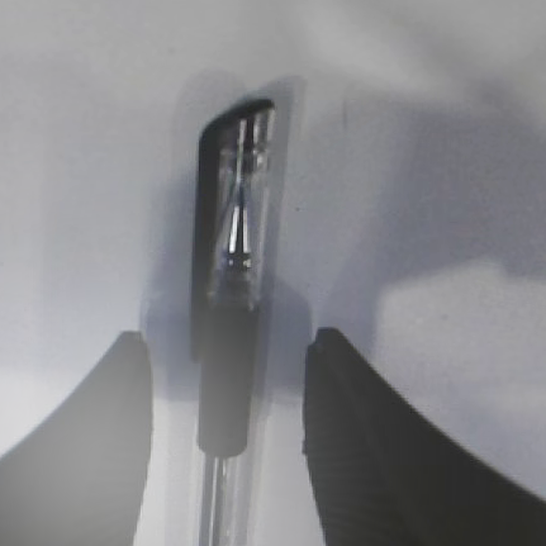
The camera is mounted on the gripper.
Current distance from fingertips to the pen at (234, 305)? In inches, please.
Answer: 0.4 inches
